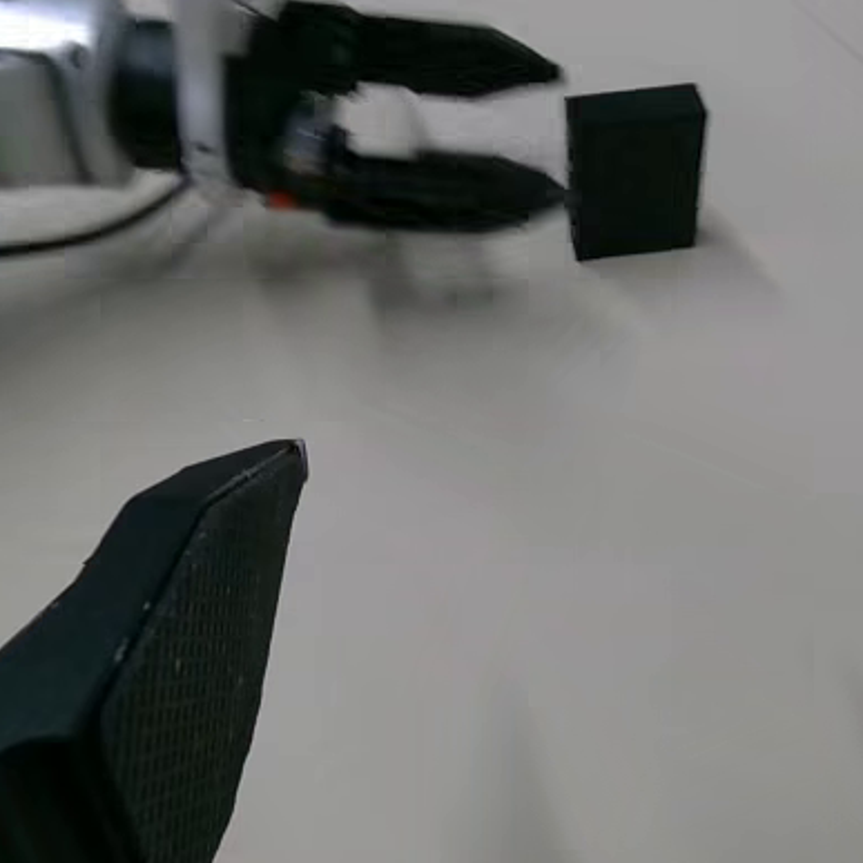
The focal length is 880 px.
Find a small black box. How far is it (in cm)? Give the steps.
Pixel: (634, 141)
Endpoints: (636, 91), (639, 253)
Size in the image = √((639 - 636)² + (253 - 91)²) = 162 px
Physical size ≈ 5.2 cm
Distance = focal length × physical size / size in the image = 880 × 5.2 / 162 = 28.2 cm
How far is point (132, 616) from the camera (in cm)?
6.3
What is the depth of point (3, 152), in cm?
26.6
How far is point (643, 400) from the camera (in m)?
0.245
